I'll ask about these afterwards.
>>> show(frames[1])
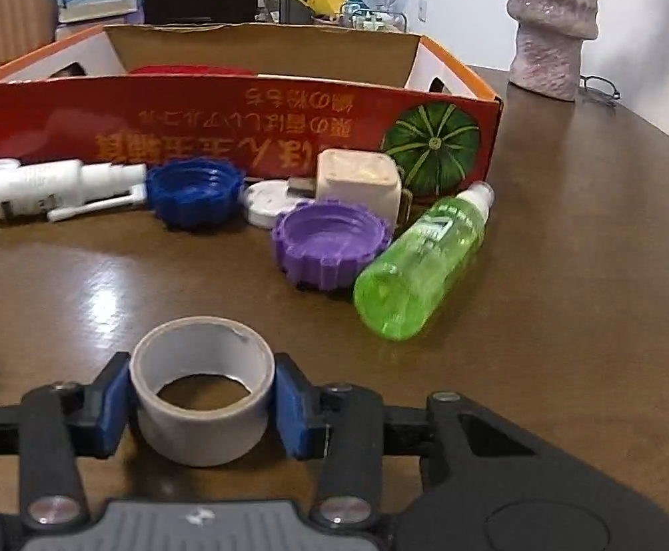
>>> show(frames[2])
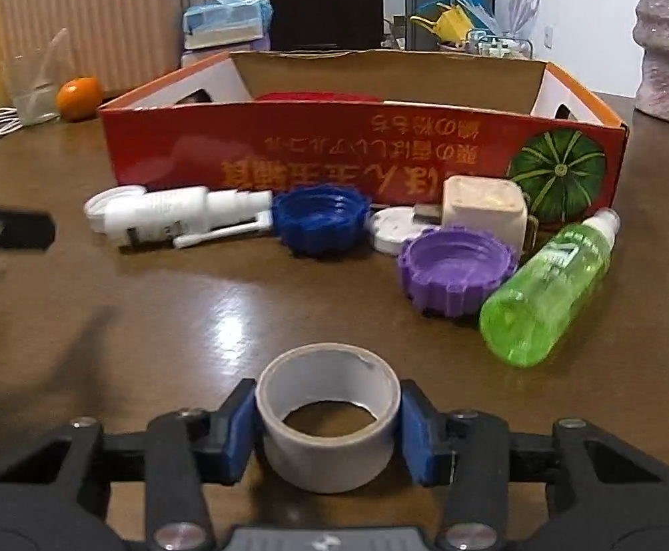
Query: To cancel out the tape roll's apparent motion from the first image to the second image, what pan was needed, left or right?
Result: Right
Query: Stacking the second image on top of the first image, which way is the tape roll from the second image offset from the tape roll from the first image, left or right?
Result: Right
